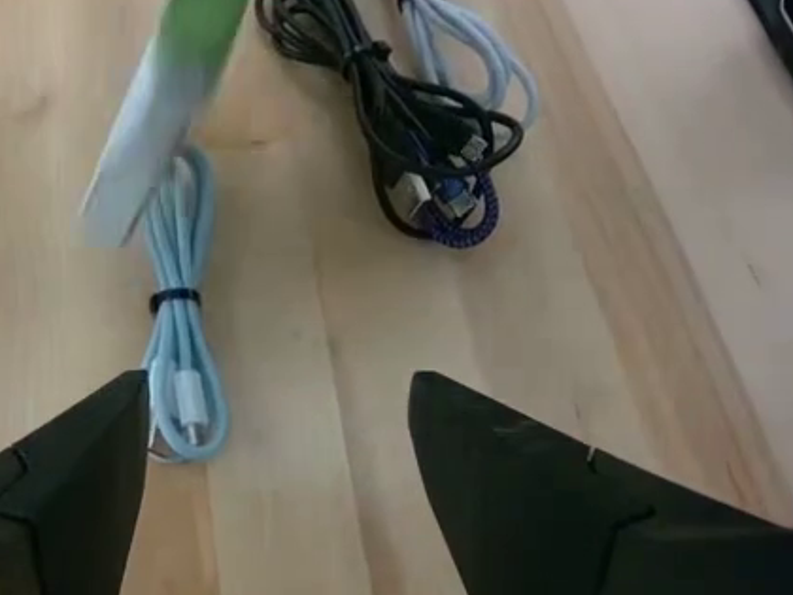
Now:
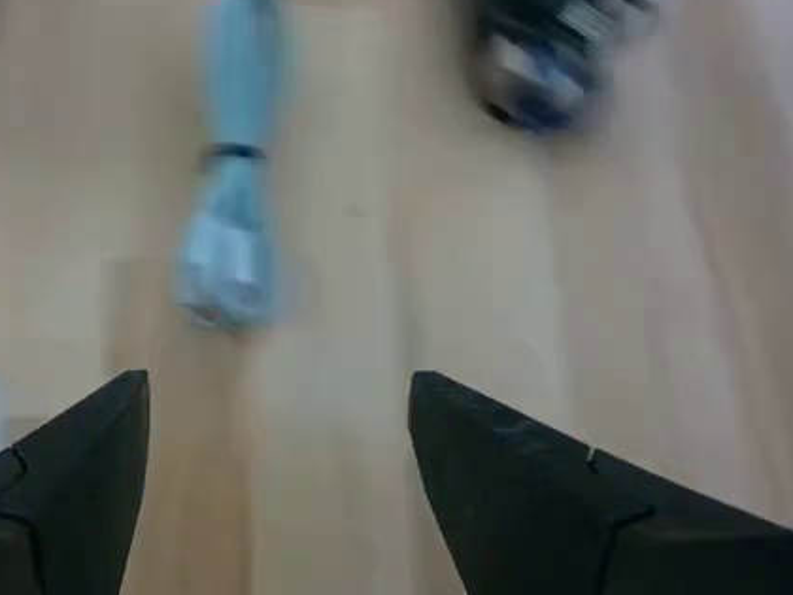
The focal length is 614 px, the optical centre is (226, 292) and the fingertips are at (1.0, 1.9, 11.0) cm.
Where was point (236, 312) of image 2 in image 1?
[190, 450]
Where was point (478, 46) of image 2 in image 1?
[381, 178]
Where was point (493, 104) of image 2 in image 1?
[406, 225]
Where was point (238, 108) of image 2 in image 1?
[172, 257]
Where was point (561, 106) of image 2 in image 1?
[467, 222]
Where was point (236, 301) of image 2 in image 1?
[188, 440]
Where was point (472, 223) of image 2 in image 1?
[400, 334]
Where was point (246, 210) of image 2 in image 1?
[186, 351]
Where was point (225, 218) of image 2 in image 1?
[170, 361]
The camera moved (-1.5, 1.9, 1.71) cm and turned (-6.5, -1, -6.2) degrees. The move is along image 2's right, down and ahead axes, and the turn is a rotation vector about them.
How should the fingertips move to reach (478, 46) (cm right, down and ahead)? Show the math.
Same point in image 1: (381, 178)
Lens distortion: small
With the camera's turn undone = (381, 178) rotated by (6.5, 1, 6.2) degrees = (412, 122)
Disparity in y = 122 − 46 = 76 px
Pixels from centre = 122 − 292 = -170 px
Depth = (focal length × move down − pixels from centre × move ahead) / disparity = (614 × 1.9 − (-170) × 1.71) / 76 = (1166.6 − (-290.7)) / 76 = 1457.3 / 76 = 19.2 cm
Right of the camera ≈ 8.0 cm
Down from the camera ≈ -7.8 cm
Offset = (right, down, depth) − fingertips = (8.0, -7.8, 19.2) − (1.0, 1.9, 11.0) = (7.0, -9.7, 8.2) cm
Would closing now pinch that exact spot? no
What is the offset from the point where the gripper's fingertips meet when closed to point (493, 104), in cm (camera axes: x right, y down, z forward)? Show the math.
Same point in image 1: (406, 225)
Lens distortion: small
With the camera's turn undone = (406, 225) rotated by (6.5, 1, 6.2) degrees = (431, 174)
Disparity in y = 174 − 104 = 70 px
Pixels from centre = 174 − 292 = -118 px
Depth = (focal length × move down − pixels from centre × move ahead) / disparity = (614 × 1.9 − (-118) × 1.71) / 70 = (1166.6 − (-201.78)) / 70 = 1368.38 / 70 = 19.5 cm
Right of the camera = (x − centre x) × depth / focal length = (493 − 226) × 19.5 / 614 = 8.5 cm
Down from the camera = (y − centre y) × depth / focal length = (104 − 292) × 19.5 / 614 = -6.0 cm
Offset = (right, down, depth) − fingertips = (8.5, -6.0, 19.5) − (1.0, 1.9, 11.0) = (7.5, -7.9, 8.5) cm
Would closing now pinch that exact spot? no
